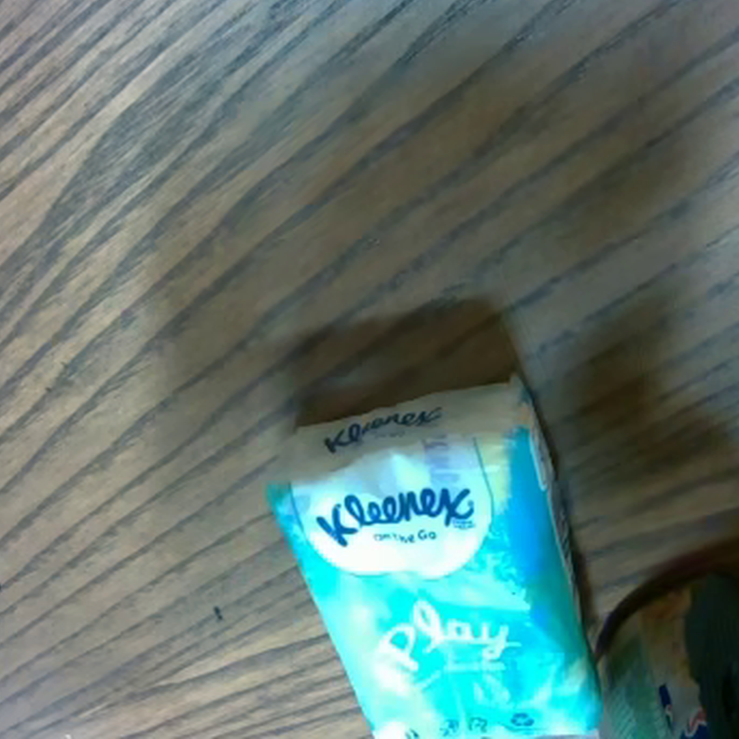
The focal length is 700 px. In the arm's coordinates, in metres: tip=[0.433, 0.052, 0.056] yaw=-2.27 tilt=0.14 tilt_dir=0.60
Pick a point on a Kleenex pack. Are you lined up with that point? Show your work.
Kleenex pack: at (412, 498)
Spot straight below the gripper: (382, 461)
Offset right in the image: about 0.006 m
Offset up in the image: about -0.005 m
Image right, in the arm's axes = (cos(yaw), sin(yaw)) = (cos(-2.27), sin(-2.27)) = (-0.644, -0.765)
Image up, in the arm's axes = (-sin(yaw), cos(yaw)) = (0.765, -0.644)
Move = offset right * image right + offset up * image up = 0.006 * (-0.644, -0.765) + (-0.005) * (0.765, -0.644) = (-0.008, -0.001) m
Goal = tip + move = (0.433, 0.052) + (-0.008, -0.001) = (0.425, 0.051) m
Distance to move = sqrt((-0.008)^2 + (-0.001)^2) = 0.008 m
Lined up (within 0.02 m)? 0.008 < 0.02, so yes
